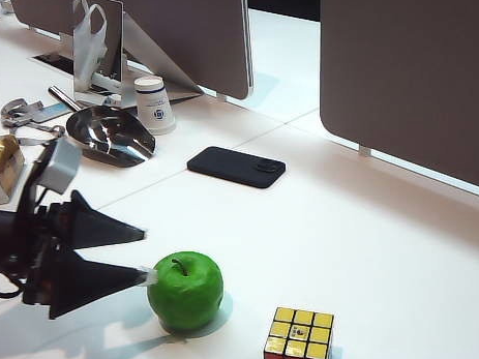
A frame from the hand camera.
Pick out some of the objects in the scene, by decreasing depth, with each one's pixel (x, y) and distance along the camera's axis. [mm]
1. metal keychain: [16, 114], 1007 mm
2. white paper cup: [154, 112], 923 mm
3. metal scoop: [111, 136], 859 mm
4. black smartphone: [259, 172], 791 mm
5. green apple: [187, 294], 481 mm

